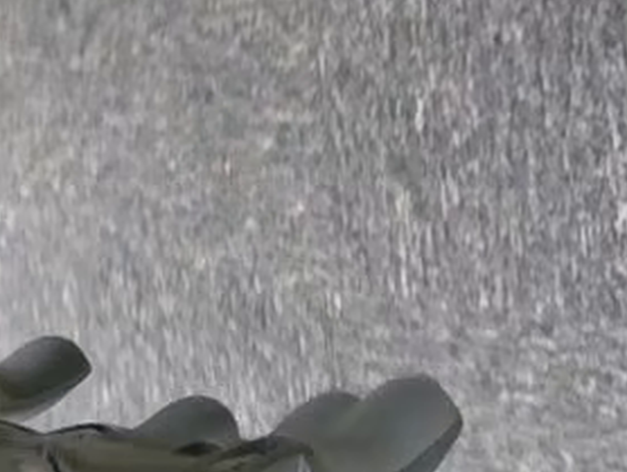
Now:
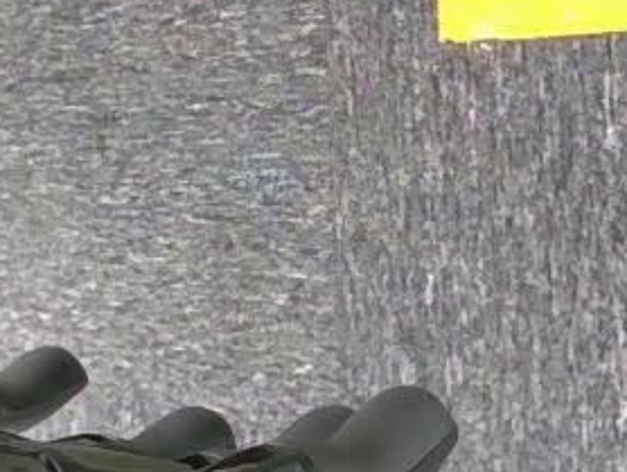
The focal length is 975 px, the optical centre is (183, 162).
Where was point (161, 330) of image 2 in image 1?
[145, 189]
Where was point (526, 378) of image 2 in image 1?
[523, 192]
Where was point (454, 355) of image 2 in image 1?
[449, 178]
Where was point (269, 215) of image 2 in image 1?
[248, 60]
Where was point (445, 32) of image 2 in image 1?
out of view
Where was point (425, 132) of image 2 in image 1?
out of view
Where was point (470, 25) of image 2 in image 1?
out of view
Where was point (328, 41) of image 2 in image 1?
out of view
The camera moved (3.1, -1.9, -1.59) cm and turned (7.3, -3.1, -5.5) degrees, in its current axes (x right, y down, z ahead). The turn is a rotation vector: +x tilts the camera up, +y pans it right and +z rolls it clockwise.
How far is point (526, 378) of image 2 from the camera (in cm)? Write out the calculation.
In image 1: (523, 192)
Lens distortion: small
With the camera's turn undone = (523, 192) rotated by (-7.3, 3.1, 5.5) degrees = (578, 356)
Shift in x = 578 - 526 = 52 px
Pixels from centre = 578 - 183 = 395 px
Depth = (focal length * move right - pixels from centre * move ahead) / shift = (975 * 3.1 - 395 * (-1.59)) / 52 = (3022.5 - (-628.05)) / 52 = 3650.55 / 52 = 70.2 cm
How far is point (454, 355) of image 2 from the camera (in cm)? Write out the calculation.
In image 1: (449, 178)
Lens distortion: small
With the camera's turn undone = (449, 178) rotated by (-7.3, 3.1, 5.5) degrees = (501, 333)
Shift in x = 501 - 454 = 47 px
Pixels from centre = 501 - 183 = 318 px
Depth = (focal length * move right - pixels from centre * move ahead) / shift = (975 * 3.1 - 318 * (-1.59)) / 47 = (3022.5 - (-505.62)) / 47 = 3528.12 / 47 = 75.1 cm
